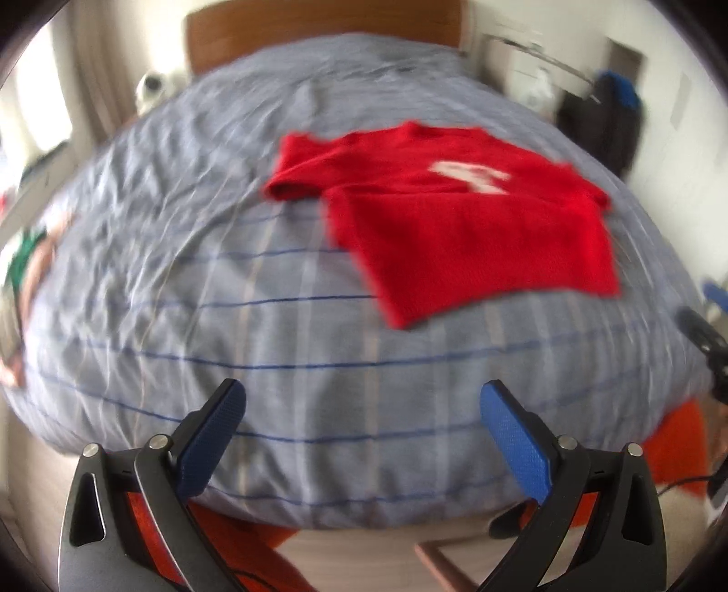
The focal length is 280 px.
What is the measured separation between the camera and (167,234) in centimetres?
26.0

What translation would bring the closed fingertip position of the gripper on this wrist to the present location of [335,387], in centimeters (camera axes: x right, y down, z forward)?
(-1.8, 2.4, 5.3)

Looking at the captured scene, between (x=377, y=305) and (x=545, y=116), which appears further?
(x=545, y=116)

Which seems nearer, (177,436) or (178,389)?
(177,436)

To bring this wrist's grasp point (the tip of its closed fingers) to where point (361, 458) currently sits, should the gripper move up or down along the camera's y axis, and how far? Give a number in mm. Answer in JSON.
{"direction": "down", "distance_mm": 70}

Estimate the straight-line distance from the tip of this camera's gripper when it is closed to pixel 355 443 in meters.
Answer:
0.07

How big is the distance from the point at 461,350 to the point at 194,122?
2.447ft

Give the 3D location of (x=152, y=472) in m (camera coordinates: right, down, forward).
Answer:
(-0.055, 0.045, 0.048)

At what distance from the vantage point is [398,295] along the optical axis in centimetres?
20.8

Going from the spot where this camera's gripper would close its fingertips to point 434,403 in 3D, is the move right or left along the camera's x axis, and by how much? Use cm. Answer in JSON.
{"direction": "right", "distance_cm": 5.0}

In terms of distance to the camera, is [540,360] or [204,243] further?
[204,243]

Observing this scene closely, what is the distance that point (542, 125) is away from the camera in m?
0.49

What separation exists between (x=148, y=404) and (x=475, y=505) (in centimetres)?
26.9

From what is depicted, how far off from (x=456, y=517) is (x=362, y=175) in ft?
1.13

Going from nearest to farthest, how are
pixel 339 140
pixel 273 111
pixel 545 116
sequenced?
1. pixel 339 140
2. pixel 273 111
3. pixel 545 116

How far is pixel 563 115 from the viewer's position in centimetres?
121.3

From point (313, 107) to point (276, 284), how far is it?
0.47 metres

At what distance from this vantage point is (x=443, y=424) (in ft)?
0.58

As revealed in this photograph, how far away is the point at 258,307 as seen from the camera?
0.690 feet

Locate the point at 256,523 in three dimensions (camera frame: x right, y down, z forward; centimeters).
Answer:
(-8.6, 18.1, 16.4)

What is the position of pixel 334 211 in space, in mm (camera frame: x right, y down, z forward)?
(-23, -75, 229)

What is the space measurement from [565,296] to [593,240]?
10.2 cm

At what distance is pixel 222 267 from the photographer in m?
0.23

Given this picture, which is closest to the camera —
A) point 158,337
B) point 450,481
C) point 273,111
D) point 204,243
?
point 450,481

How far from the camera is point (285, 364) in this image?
0.19 m

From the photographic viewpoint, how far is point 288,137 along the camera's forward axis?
12.17 inches

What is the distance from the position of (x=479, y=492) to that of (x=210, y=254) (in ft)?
1.02
